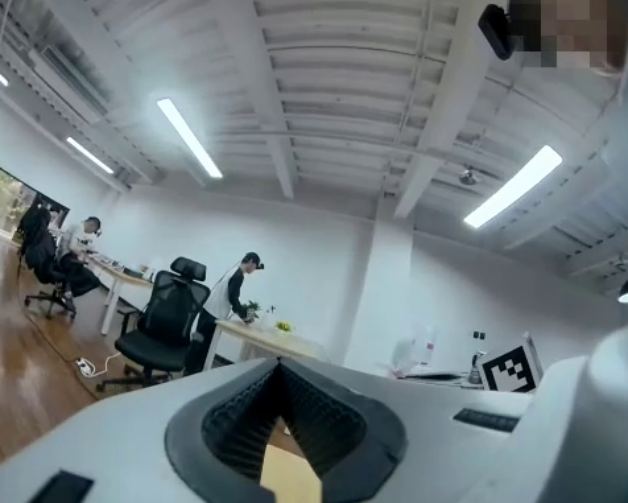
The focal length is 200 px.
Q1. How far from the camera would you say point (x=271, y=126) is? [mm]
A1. approximately 1691 millimetres

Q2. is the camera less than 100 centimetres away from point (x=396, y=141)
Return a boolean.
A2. false

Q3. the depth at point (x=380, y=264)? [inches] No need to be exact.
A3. approximately 96 inches

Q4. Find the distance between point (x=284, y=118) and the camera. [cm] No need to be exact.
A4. approximately 182 centimetres

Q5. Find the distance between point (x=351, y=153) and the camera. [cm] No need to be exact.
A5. approximately 216 centimetres

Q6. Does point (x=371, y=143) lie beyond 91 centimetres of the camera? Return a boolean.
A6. true

